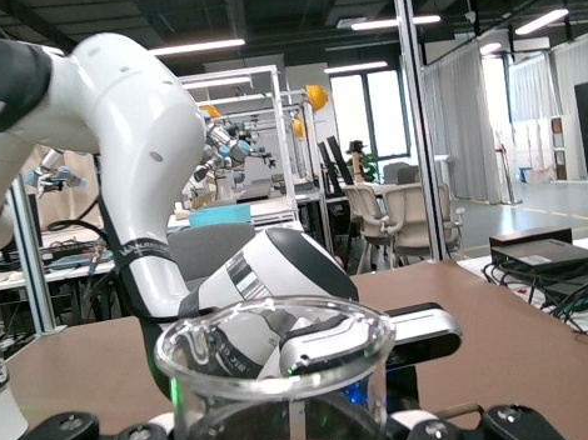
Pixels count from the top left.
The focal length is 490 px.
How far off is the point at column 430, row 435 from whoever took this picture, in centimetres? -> 10.7 centimetres
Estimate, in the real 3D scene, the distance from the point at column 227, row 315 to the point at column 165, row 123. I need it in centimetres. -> 44.5 centimetres
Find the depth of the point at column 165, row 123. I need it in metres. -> 0.544 metres
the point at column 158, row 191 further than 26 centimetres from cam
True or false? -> True
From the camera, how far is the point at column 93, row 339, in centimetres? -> 127.6 centimetres
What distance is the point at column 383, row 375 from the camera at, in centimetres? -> 11.2 centimetres
